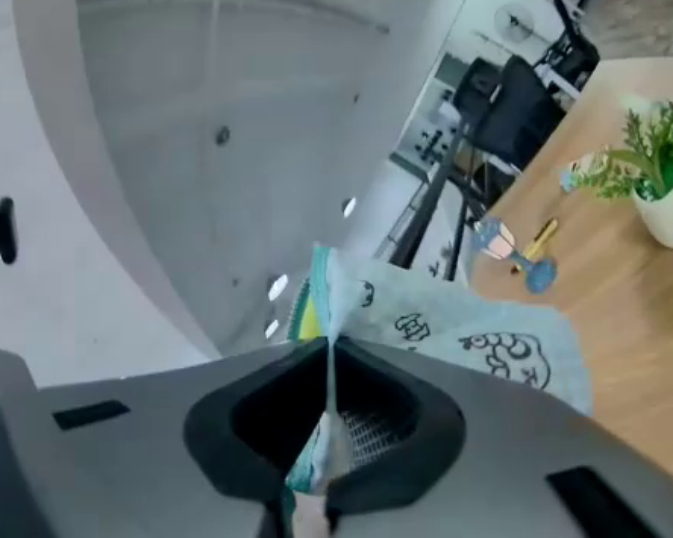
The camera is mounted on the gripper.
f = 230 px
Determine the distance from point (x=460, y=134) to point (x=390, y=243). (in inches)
197.7in
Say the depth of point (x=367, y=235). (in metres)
7.324m
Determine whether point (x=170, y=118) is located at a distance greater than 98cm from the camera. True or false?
True
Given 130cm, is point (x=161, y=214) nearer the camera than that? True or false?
False
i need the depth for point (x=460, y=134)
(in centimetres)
200.5cm
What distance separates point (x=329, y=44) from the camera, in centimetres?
253.3cm
